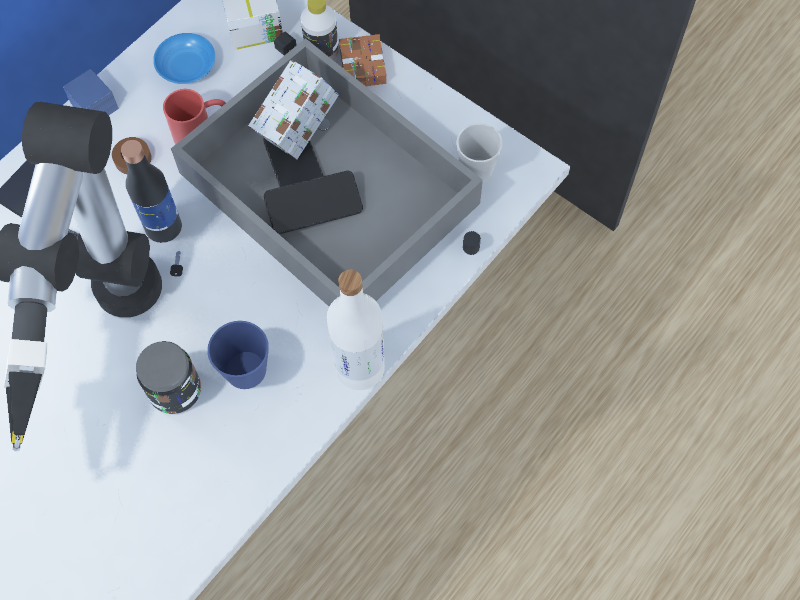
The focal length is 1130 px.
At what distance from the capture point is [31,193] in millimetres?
1465

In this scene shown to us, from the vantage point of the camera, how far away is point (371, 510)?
2.263m

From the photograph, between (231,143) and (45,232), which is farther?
(231,143)

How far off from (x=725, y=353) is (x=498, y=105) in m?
0.721

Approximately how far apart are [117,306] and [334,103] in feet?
1.671

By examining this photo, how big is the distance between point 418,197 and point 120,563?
0.730m

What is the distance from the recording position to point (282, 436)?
5.496 feet

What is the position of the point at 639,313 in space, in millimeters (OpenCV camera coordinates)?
(518, 29, 2441)

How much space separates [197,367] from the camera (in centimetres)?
172.3

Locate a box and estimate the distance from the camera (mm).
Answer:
[294,109], 1785 mm

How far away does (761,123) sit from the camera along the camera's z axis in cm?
264.5

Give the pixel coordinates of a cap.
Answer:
(471, 242)

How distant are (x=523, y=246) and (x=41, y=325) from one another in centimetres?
127.6

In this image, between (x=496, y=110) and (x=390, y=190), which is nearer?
(x=390, y=190)

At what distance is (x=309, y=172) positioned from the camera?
6.087ft

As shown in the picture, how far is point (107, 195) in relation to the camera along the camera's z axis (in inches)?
60.41

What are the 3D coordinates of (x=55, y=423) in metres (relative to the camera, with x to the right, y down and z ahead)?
(-0.515, 0.185, 1.687)

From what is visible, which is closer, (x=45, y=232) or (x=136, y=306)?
(x=45, y=232)

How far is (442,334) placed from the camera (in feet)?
7.954
